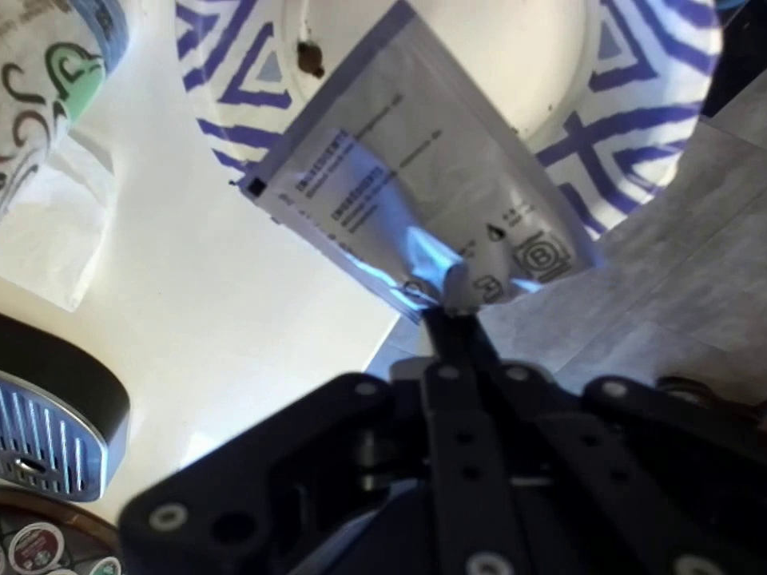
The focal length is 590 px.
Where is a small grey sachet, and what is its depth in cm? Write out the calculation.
Position in the image: (415, 175)
Edges: (318, 92), (535, 289)
Apparent span = √((535 - 318)² + (289 - 92)²) = 293 px
Actual span ≈ 7.5 cm
Distance from the camera = focal length × actual span / apparent span = 590 × 7.5 / 293 = 15.1 cm
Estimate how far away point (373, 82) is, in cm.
13.3
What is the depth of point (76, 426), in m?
0.385
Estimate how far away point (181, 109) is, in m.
0.235
